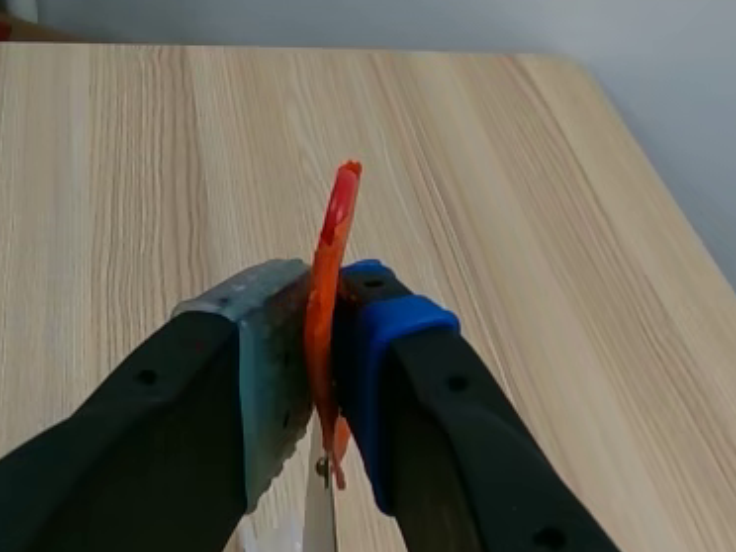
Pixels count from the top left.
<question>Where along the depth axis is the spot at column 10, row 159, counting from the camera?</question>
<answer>Estimated at 0.558m.</answer>
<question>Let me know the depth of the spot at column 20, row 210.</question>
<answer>Approximately 0.530m.</answer>
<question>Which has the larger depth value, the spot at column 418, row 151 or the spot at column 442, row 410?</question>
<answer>Looks like the spot at column 418, row 151.</answer>
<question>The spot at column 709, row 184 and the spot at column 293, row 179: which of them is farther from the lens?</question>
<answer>I think the spot at column 709, row 184.</answer>
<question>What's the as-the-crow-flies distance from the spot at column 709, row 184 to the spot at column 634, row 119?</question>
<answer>Roughly 0.108m.</answer>
